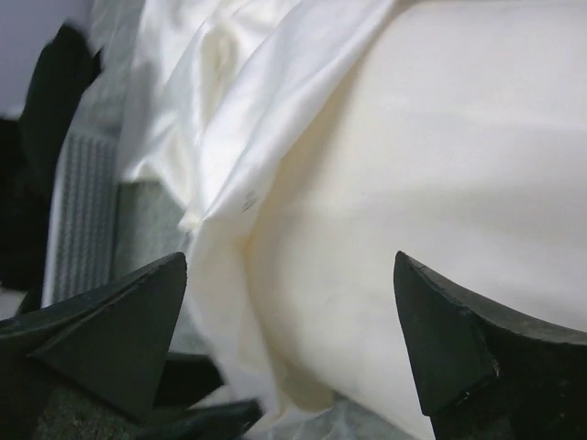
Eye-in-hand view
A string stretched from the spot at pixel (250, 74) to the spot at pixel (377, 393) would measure 0.269 m.
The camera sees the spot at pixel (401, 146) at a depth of 0.234 m.
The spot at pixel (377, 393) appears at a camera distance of 0.237 m.
